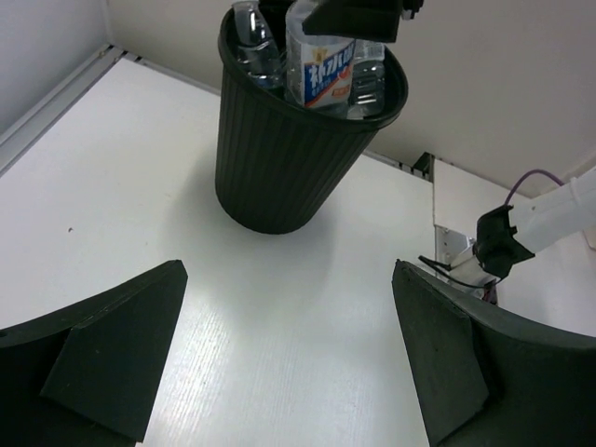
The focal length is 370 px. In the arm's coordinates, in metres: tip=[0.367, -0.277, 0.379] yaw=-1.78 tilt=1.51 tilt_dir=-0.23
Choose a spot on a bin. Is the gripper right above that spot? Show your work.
Bin: at (279, 154)
Spot straight below the gripper: (221, 416)
Gap right in the picture ≈ 0.025 m
Gap up in the picture ≈ 0.247 m
Picture right, in the arm's axes = (cos(yaw), sin(yaw)) = (cos(-1.78), sin(-1.78)) = (-0.208, -0.978)
Picture up, in the arm's axes = (-sin(yaw), cos(yaw)) = (0.978, -0.208)
Move = gap right * picture right + gap up * picture up = 0.025 * (-0.208, -0.978) + 0.247 * (0.978, -0.208) = (0.236, -0.076) m
New position = tip + move = (0.367, -0.277) + (0.236, -0.076) = (0.603, -0.353) m
Length of the move = sqrt(0.236^2 + (-0.076)^2) = 0.248 m
Lined up (within 0.02 m)? 0.248 >= 0.02, so no
